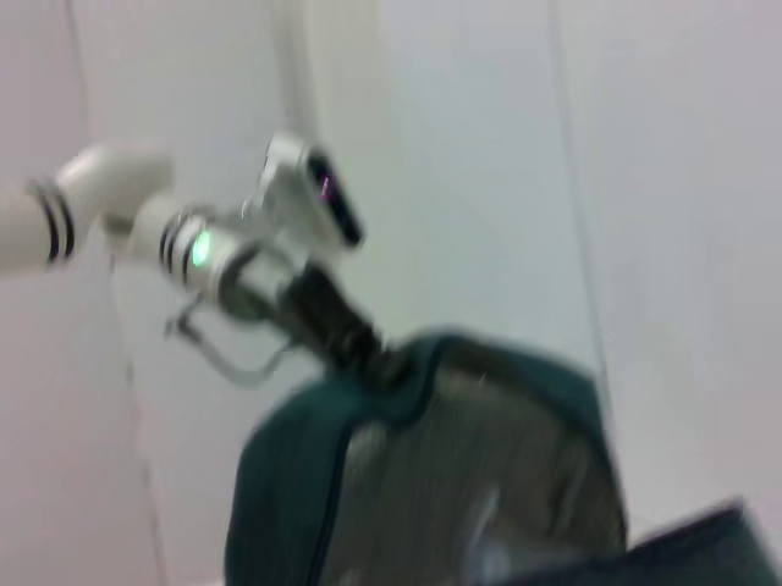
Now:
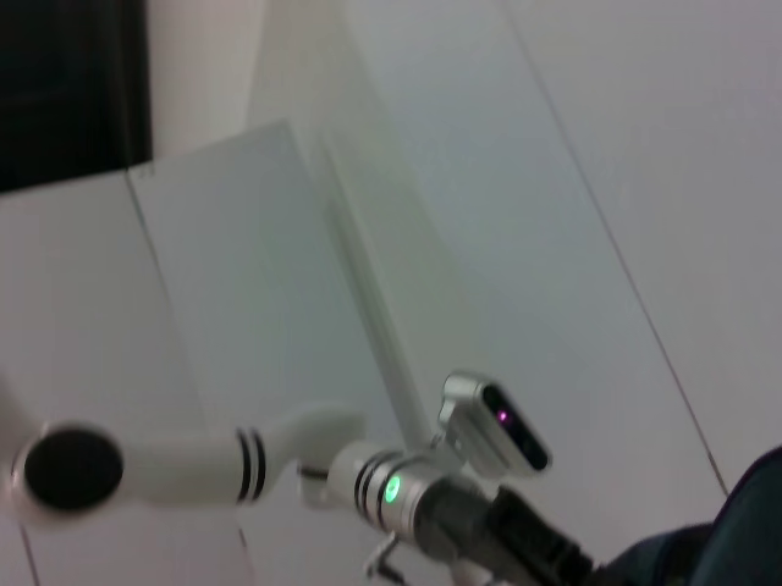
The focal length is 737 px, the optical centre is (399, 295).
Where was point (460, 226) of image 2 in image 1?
[400, 83]
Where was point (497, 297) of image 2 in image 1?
[424, 171]
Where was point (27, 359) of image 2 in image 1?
out of view
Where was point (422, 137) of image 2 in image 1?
out of view
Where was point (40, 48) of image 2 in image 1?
out of view
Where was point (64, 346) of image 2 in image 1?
out of view
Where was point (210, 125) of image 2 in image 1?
out of view
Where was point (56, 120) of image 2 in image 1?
out of view
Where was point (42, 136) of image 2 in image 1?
out of view
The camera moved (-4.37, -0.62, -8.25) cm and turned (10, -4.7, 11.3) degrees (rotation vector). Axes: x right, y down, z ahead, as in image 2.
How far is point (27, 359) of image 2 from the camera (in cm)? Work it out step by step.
Same point in image 1: out of view, so can't triangulate
Estimated depth ≈ 139.6 cm
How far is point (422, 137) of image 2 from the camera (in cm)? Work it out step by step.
Same point in image 1: out of view, so can't triangulate
Estimated depth ≈ 106.9 cm
